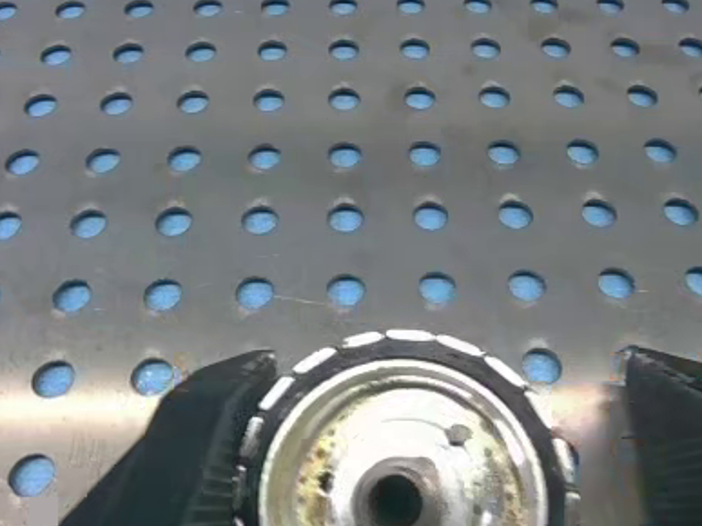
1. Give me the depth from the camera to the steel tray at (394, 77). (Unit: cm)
15.6 centimetres.
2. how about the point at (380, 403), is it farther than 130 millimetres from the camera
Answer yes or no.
No
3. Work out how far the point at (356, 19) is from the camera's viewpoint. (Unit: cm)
Roughly 16.7 centimetres.
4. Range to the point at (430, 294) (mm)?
I'd estimate 124 millimetres.
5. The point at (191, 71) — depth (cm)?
15.9 centimetres, roughly.
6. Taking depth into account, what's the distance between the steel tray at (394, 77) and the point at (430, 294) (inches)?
Looks like 2.2 inches.
